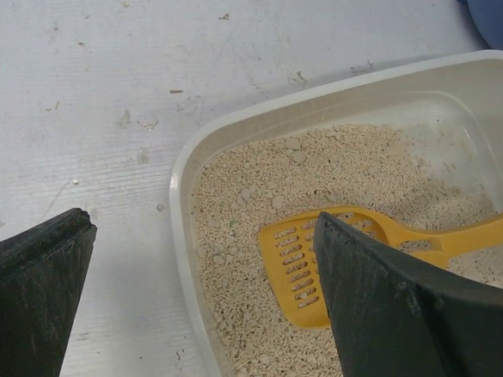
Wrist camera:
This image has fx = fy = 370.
> so is the litter box seen at (476, 95) left of the tool tip or what
Write 1 for yes and 0 for no.
0
> In the direction the gripper is pointing, how far off is the litter box seen at (476, 95)? [mm]
212 millimetres.
